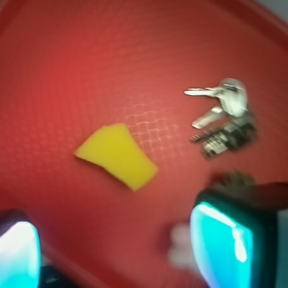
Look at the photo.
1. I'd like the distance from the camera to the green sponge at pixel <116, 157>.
roughly 17.1 centimeters
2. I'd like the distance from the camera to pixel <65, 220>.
roughly 17.2 centimeters
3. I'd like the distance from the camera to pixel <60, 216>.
roughly 17.2 centimeters
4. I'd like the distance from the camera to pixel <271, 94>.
roughly 20.5 centimeters
